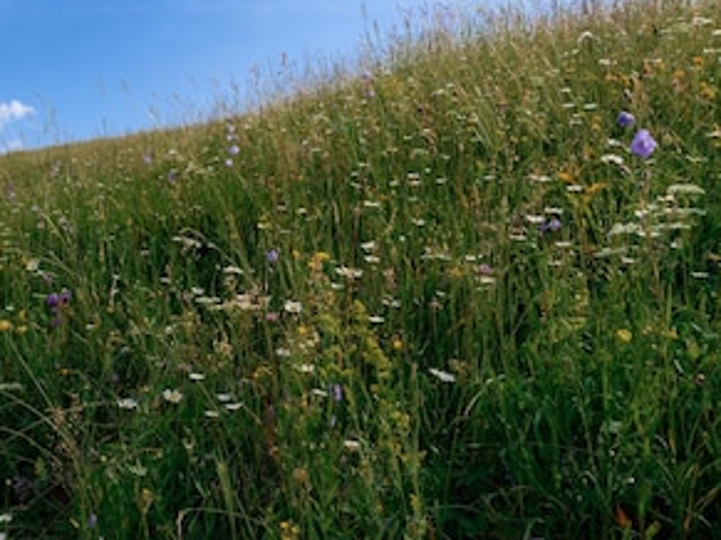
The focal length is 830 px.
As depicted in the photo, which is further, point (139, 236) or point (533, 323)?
point (139, 236)

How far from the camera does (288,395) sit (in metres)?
2.44

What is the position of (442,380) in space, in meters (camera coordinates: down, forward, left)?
(0.39, 3.02, -0.27)

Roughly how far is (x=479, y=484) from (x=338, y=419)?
1.54ft

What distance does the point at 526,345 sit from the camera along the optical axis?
9.48ft

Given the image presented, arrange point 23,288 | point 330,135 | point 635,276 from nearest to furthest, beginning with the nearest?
1. point 635,276
2. point 23,288
3. point 330,135

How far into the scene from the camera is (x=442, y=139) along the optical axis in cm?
532

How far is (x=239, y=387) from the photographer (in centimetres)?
298

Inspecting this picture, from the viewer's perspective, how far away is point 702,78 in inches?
217

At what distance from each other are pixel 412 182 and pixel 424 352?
4.92 ft

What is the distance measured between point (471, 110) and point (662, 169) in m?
1.48

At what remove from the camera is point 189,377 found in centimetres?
316

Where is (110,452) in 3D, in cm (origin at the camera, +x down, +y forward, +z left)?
(64, 280, 87)

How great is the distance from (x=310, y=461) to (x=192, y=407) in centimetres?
78

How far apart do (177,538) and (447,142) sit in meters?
3.54

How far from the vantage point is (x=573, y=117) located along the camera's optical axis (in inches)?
199

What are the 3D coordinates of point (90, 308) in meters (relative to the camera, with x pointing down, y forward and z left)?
(0.20, 4.00, 1.36)

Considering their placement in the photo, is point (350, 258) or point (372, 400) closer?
point (372, 400)

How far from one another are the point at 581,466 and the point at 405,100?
404cm

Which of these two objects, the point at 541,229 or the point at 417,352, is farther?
the point at 541,229

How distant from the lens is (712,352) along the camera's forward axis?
281 cm

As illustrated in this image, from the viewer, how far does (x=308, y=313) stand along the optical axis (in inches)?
123

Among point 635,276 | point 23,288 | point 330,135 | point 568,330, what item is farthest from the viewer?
point 330,135
